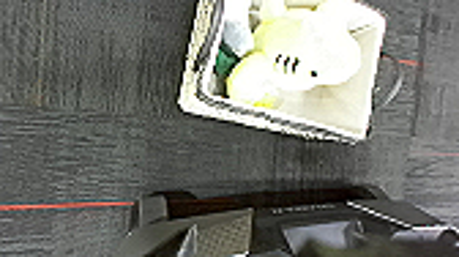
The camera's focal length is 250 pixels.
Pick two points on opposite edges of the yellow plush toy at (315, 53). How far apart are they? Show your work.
Physical size ≈ 19.2 cm
Opposite edges: (249, 53), (359, 53)
Size in the image = 359 − 249 = 110 px
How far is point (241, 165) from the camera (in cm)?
62.1
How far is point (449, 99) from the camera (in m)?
0.918
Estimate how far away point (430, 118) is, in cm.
87.7
